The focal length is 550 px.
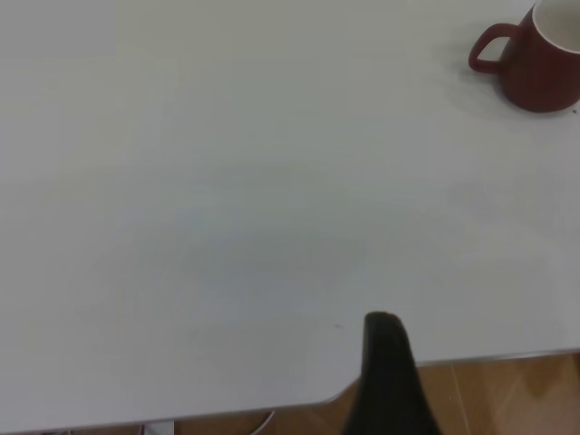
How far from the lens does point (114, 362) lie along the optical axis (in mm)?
465

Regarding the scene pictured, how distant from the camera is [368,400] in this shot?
0.312 feet

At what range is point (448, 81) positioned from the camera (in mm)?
597

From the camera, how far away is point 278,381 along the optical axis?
1.507ft

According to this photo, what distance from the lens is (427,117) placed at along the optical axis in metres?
0.576

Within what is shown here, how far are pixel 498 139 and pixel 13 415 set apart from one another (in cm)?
50.6

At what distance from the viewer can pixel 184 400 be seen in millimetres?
453

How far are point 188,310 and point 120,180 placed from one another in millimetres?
150

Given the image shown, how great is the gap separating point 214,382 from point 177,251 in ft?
0.407

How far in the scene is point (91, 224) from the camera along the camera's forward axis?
0.519 m

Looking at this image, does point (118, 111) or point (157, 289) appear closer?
point (157, 289)

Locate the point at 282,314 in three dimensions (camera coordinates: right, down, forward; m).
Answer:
(-0.012, 0.079, 0.484)

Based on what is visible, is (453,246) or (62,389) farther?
(453,246)

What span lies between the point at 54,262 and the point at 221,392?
0.632ft

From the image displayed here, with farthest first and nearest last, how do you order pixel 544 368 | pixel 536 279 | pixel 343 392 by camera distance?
pixel 544 368 > pixel 536 279 > pixel 343 392

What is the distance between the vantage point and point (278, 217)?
52.5cm

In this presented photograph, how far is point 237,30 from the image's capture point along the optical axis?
2.045ft

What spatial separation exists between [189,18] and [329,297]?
36.0cm

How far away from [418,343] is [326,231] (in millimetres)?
129

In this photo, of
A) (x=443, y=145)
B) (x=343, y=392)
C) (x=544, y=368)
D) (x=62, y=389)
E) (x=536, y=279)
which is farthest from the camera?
(x=544, y=368)

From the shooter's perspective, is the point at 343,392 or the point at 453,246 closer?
the point at 343,392

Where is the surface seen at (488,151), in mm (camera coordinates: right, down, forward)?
(192, -72, 559)

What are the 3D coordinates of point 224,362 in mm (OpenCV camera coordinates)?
(-60, 116, 466)
